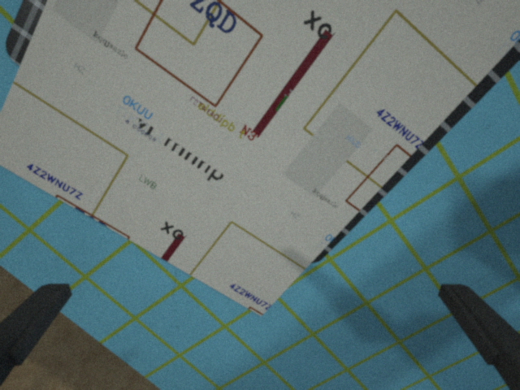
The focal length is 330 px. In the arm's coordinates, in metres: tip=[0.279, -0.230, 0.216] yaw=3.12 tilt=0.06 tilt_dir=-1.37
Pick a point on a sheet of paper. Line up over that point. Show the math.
Sheet of paper: pixel (239, 119)
Going straight down, the gripper lands at: (259, 166)
Error right in the image: about -0.012 m
Error up in the image: about 0.029 m
Image right, in the arm's axes = (cos(yaw), sin(yaw)) = (cos(3.12), sin(3.12)) = (-1.000, 0.022)
Image up, in the arm's axes = (-sin(yaw), cos(yaw)) = (-0.022, -1.000)
Move = error right * image right + error up * image up = -0.012 * (-1.000, 0.022) + 0.029 * (-0.022, -1.000) = (0.011, -0.029) m
Goal = tip + move = (0.279, -0.230) + (0.011, -0.029) = (0.290, -0.259) m
Distance to move = sqrt(0.011^2 + (-0.029)^2) = 0.031 m
Already lined up (within 0.02 m)? 0.031 >= 0.02, so no
